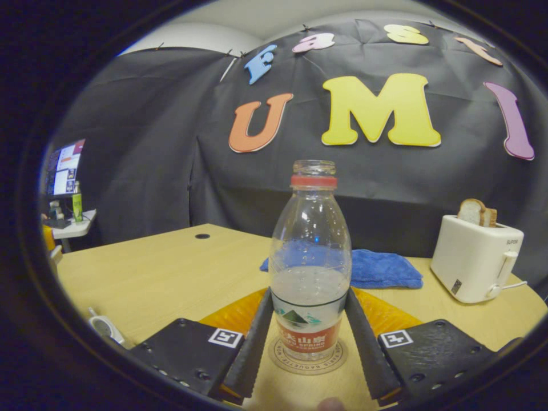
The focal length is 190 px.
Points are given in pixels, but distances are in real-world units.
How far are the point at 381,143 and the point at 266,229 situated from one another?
53.5 cm

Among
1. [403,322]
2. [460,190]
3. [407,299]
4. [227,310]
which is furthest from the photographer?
[460,190]

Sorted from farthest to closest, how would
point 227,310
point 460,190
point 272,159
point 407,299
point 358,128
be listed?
point 272,159 > point 358,128 > point 460,190 > point 407,299 > point 227,310

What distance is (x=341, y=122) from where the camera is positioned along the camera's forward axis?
52.7cm

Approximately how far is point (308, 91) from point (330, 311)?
0.763 meters

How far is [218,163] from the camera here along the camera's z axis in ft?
2.731

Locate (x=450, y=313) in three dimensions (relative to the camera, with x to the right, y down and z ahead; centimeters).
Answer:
(27.1, 19.1, 14.4)

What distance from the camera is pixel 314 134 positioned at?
0.588 m

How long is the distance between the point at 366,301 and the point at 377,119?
0.574 meters

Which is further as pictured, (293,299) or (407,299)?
(407,299)

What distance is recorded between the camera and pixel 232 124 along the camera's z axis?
802 millimetres

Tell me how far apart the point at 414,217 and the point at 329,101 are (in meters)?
0.518

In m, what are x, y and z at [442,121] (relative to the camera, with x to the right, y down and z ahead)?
(0.460, -0.306, 0.326)

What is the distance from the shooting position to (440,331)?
43 mm

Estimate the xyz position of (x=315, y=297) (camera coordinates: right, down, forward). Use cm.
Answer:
(2.5, 6.9, 10.8)

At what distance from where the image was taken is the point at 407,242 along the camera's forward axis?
44.1cm

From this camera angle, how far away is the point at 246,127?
2.470ft

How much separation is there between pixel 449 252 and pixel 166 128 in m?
1.250

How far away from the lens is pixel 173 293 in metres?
0.250

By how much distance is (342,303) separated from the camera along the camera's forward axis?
0.115 metres

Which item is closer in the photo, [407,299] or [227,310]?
[227,310]

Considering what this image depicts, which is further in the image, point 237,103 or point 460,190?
point 237,103

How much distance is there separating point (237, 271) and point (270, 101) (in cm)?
72.8
